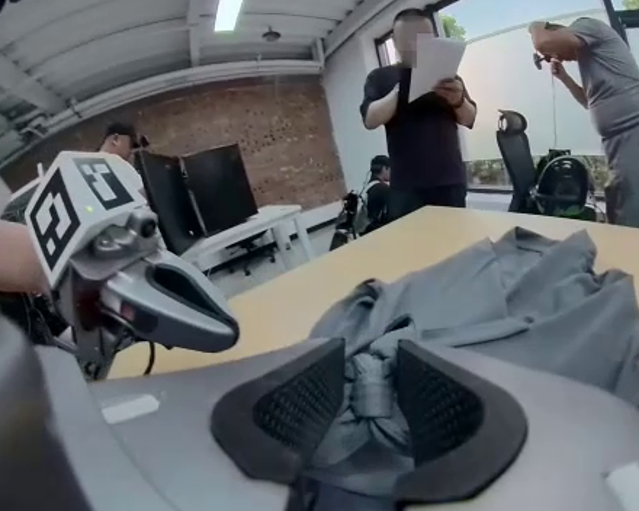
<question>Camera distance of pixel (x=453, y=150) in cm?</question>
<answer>75.6 cm</answer>
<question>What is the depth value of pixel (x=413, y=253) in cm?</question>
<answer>44.1 cm</answer>
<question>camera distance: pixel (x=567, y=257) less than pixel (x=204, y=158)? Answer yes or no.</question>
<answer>Yes</answer>
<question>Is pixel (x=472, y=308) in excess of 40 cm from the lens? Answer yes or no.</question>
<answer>No</answer>
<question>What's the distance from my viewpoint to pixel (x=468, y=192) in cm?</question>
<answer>193.4 cm</answer>
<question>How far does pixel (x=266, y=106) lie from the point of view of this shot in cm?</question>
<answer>276.7 cm</answer>
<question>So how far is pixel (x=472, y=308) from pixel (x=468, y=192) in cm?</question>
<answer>234.1 cm</answer>
